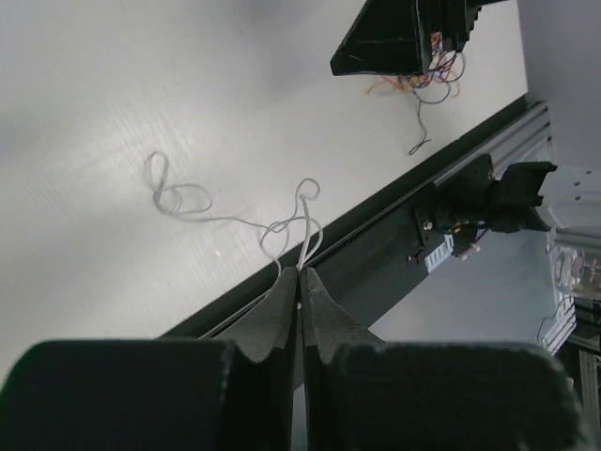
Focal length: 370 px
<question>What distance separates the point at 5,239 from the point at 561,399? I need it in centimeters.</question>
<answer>about 36.3 cm</answer>
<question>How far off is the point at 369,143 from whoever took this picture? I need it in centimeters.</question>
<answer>about 47.6 cm</answer>
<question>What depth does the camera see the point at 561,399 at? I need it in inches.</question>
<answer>about 1.2 in</answer>
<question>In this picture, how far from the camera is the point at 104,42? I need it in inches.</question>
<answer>about 11.9 in</answer>
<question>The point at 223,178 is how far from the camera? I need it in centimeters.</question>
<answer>about 37.7 cm</answer>
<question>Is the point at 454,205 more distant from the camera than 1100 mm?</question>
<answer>no</answer>
